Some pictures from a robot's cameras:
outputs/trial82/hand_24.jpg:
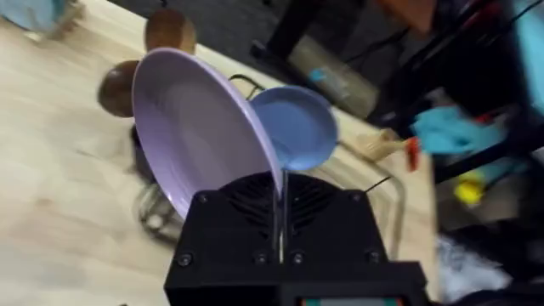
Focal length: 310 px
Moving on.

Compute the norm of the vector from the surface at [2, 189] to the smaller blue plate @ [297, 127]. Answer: 0.44 metres.
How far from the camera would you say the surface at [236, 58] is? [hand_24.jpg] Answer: 1.98 metres.
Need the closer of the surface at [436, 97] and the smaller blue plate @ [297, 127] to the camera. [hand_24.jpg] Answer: The smaller blue plate @ [297, 127].
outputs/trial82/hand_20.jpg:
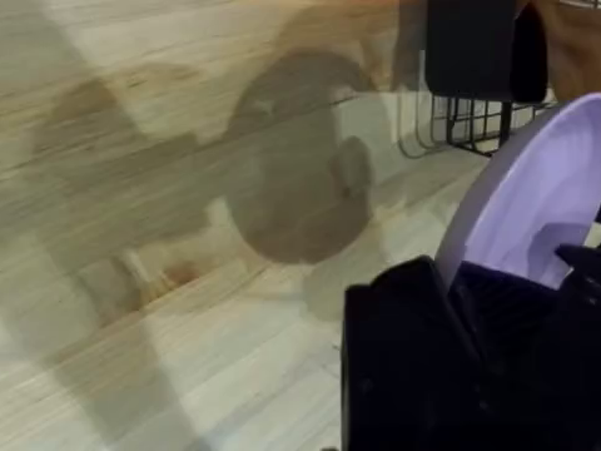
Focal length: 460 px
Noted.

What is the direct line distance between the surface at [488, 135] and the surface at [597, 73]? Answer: 0.28 metres.
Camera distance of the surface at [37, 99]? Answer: 0.28 metres.
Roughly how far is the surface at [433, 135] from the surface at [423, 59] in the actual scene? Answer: 0.08 metres.
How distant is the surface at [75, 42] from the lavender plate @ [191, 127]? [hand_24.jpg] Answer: 0.46 metres.
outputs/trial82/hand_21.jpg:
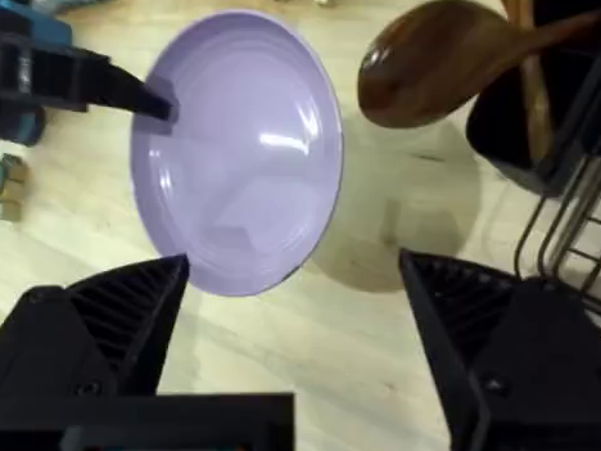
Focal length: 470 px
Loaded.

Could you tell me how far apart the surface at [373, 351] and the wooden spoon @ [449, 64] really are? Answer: 0.29 metres.
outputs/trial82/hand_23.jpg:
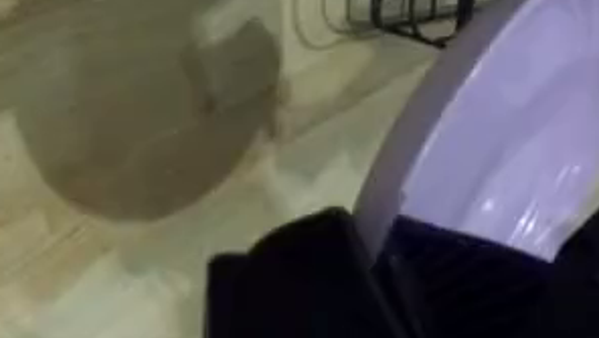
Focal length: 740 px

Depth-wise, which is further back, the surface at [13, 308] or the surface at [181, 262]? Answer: The surface at [181, 262].
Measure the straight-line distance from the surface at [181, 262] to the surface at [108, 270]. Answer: 0.06 metres.
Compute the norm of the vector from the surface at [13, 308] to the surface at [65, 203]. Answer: 0.06 metres.
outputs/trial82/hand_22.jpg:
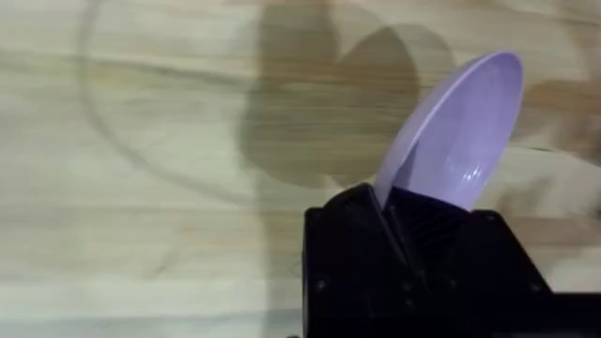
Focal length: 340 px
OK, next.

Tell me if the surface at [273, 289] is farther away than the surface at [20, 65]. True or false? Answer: True.
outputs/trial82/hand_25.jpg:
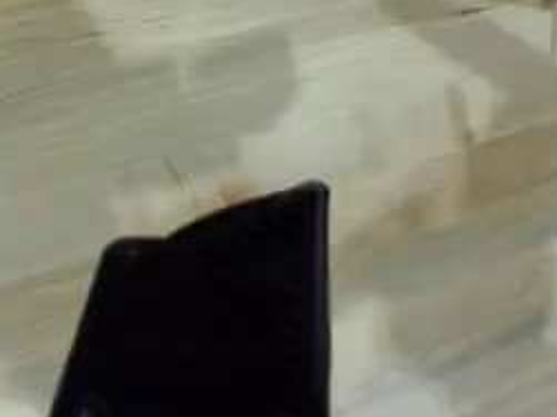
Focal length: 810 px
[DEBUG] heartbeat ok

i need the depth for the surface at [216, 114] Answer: 0.48 metres.
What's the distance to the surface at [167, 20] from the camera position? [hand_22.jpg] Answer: 0.30 metres.
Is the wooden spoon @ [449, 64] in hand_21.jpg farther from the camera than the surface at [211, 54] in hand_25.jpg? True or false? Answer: False.
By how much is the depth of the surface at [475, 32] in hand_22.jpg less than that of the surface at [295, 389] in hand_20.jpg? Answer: 0.12 metres.
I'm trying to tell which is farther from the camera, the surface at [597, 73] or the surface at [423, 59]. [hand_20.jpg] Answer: The surface at [423, 59].
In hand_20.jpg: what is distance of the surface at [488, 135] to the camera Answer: 0.56 metres.
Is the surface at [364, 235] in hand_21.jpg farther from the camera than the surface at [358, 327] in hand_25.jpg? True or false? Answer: False.
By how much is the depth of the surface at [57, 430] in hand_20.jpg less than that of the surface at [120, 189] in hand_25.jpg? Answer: 0.13 metres.
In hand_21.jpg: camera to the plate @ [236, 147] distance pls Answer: 0.31 metres.
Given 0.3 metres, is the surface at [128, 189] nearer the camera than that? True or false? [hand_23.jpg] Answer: False.
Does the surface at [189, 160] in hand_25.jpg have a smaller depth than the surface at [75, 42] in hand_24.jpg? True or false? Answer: True.
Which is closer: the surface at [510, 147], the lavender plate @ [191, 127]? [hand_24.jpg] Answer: The lavender plate @ [191, 127].
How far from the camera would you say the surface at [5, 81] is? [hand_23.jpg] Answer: 0.34 metres.
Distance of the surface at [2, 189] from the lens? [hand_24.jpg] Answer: 0.41 metres.
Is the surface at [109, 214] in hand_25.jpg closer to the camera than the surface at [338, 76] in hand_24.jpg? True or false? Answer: True.
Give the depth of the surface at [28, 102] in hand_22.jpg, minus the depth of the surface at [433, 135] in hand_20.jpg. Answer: -0.19 metres.
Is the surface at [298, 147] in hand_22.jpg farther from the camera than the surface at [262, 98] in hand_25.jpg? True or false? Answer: False.
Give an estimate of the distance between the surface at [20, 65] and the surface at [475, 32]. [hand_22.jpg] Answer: 0.43 metres.
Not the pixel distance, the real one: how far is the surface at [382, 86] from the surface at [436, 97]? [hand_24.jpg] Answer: 0.42 metres.
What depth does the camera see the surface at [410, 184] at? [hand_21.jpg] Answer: 0.45 metres.
